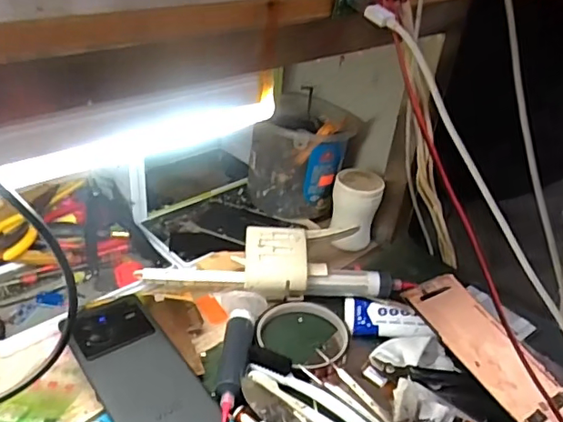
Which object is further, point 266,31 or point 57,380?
point 57,380

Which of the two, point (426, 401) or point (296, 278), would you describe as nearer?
point (426, 401)

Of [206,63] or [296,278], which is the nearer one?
[206,63]

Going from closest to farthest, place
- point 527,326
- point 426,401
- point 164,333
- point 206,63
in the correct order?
point 206,63 < point 426,401 < point 164,333 < point 527,326

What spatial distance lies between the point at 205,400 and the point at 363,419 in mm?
126

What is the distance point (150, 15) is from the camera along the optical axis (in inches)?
11.31

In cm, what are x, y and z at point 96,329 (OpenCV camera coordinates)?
(-15.9, 10.2, 46.0)

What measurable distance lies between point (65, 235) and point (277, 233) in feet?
0.716

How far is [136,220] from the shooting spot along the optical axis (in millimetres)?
599

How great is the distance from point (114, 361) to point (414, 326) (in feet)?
0.878

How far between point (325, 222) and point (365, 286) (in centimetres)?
13.7

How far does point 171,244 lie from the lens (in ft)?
1.899

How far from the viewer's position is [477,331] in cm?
48.9

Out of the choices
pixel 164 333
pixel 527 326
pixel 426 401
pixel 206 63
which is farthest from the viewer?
pixel 527 326

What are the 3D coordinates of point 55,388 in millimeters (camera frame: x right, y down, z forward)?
(-179, 140, 423)

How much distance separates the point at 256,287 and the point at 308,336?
67mm

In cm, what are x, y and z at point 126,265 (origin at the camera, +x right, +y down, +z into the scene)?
(-16.2, 5.7, 56.0)

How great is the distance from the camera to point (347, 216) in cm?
59.6

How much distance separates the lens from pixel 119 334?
1.516 ft

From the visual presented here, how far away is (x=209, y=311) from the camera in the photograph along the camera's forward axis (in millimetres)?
522

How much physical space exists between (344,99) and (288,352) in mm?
314

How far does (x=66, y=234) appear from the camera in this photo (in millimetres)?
551

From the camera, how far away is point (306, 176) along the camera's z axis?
1.978 ft
